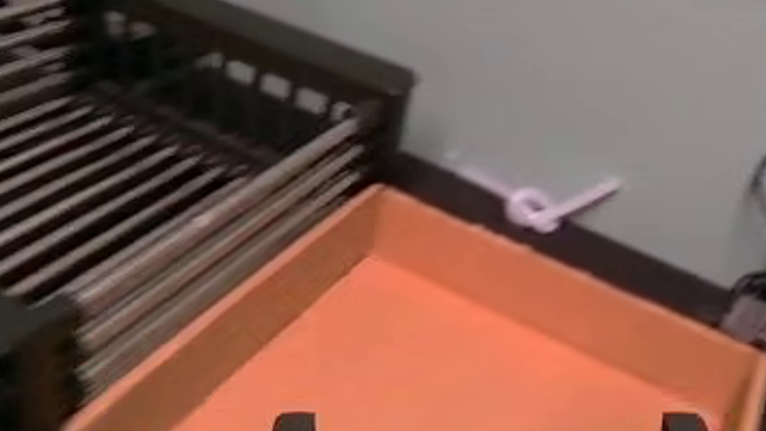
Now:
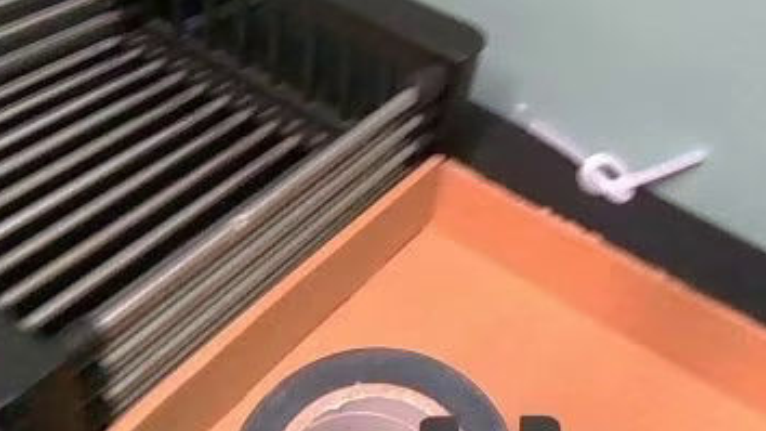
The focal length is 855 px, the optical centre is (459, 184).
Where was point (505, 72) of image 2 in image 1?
[435, 124]
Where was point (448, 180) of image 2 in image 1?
[389, 203]
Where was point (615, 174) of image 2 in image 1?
[539, 206]
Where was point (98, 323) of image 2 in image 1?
[77, 298]
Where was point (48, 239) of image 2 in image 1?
[8, 268]
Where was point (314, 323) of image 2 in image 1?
[268, 335]
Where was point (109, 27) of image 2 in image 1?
[59, 87]
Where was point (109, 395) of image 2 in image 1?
[83, 376]
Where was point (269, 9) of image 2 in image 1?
[214, 64]
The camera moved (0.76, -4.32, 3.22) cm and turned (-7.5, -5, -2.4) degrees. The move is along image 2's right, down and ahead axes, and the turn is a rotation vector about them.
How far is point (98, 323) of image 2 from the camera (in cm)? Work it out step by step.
Match in image 1: (77, 298)
Lens distortion: small
With the camera's turn undone = (77, 298) rotated by (7.5, 5, 2.4) degrees = (164, 170)
Parallax in y = 170 − 323 = -153 px
Pixels from centre = 170 − 184 = -14 px
Depth = (focal length × move down − pixels from centre × move ahead) ÷ parallax = (855 × (-4.32) − (-14) × 3.22) ÷ (-153) = (-3693.6 − (-45.08)) ÷ (-153) = -3648.52 ÷ (-153) = 23.8 cm
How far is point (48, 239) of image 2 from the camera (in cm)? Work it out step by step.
Match in image 1: (8, 268)
Lens distortion: small
With the camera's turn undone = (8, 268) rotated by (7.5, 5, 2.4) degrees = (100, 138)
Parallax in y = 138 − 239 = -101 px
Pixels from centre = 138 − 184 = -46 px
Depth = (focal length × move down − pixels from centre × move ahead) ÷ parallax = (855 × (-4.32) − (-46) × 3.22) ÷ (-101) = (-3693.6 − (-148.12)) ÷ (-101) = -3545.48 ÷ (-101) = 35.1 cm
